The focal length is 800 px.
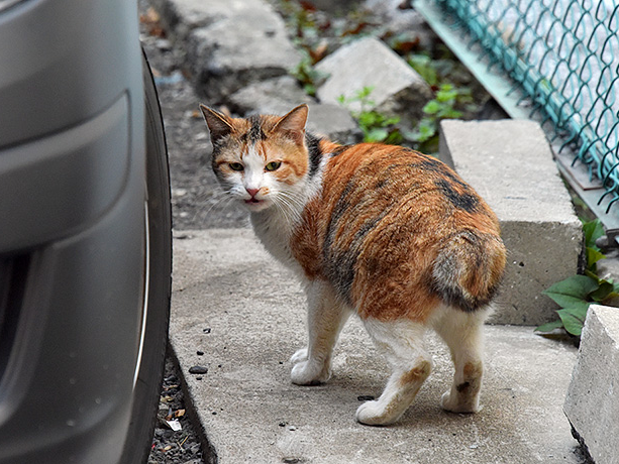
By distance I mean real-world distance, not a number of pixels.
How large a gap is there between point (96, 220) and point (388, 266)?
109 cm

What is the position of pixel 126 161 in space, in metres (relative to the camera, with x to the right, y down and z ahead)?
(-0.37, -0.14, 1.61)

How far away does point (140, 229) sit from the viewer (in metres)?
1.68

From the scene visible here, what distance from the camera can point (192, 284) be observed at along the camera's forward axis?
11.6 ft

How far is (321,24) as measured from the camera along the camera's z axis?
745 cm

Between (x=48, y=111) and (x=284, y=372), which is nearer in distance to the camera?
(x=48, y=111)

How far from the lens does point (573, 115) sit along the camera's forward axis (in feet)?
13.1

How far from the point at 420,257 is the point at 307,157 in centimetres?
70

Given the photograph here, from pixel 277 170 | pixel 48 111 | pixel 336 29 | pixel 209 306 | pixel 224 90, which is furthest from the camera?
pixel 336 29

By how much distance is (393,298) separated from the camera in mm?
2408

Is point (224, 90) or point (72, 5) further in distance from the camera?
point (224, 90)

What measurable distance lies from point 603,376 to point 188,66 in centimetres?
514

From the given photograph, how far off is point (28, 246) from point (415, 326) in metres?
1.31

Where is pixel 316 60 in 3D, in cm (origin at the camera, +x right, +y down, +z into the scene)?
(6, -141, 652)

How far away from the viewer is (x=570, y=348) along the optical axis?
10.3 feet

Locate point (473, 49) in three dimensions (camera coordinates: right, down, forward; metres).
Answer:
(1.12, -1.25, 5.44)

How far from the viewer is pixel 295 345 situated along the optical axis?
10.1 feet

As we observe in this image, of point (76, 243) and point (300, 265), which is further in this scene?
point (300, 265)

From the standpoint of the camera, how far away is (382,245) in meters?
2.44

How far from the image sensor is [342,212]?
2650 mm

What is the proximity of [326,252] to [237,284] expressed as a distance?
3.07 ft

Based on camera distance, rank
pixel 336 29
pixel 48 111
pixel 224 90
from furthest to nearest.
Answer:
pixel 336 29, pixel 224 90, pixel 48 111

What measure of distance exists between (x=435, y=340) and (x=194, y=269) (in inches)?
46.4
